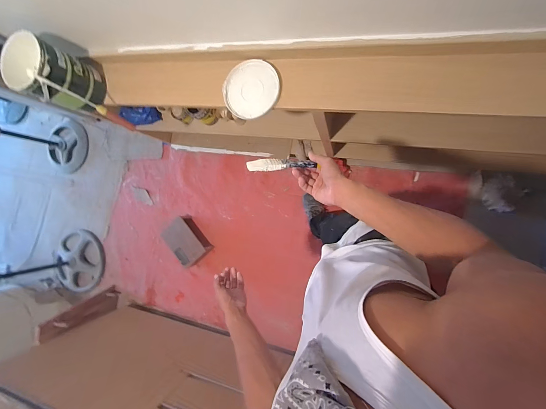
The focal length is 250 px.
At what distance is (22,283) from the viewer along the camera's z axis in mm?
1993

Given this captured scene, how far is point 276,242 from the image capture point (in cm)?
160.0

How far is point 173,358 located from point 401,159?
6.154 ft

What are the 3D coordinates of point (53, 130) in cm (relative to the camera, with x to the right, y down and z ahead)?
(-181.2, -61.3, 209.2)

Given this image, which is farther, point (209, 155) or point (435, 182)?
point (209, 155)

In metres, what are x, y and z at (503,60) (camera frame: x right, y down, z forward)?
(1.015, -0.637, 1.116)

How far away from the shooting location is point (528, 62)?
1.080m

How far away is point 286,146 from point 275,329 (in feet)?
3.464

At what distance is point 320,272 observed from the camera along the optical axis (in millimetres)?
540

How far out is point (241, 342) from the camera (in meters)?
0.576

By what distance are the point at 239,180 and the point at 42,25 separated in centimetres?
106.7

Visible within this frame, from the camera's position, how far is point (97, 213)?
1.965 meters

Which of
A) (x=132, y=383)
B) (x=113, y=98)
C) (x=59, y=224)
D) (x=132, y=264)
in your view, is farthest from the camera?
(x=59, y=224)

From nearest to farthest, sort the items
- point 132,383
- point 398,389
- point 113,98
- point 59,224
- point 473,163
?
point 398,389, point 113,98, point 473,163, point 132,383, point 59,224

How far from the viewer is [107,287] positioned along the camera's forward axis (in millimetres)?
1899

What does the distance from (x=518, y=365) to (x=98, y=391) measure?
1.909 m

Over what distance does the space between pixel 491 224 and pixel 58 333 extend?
8.029 ft

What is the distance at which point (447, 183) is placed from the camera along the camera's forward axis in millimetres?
1394

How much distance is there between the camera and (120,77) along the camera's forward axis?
88.3cm

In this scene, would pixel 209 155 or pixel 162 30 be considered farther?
pixel 209 155

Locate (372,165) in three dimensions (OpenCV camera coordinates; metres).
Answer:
(0.569, -0.224, 1.455)

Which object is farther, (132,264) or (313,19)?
(132,264)

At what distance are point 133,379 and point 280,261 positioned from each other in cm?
112.3
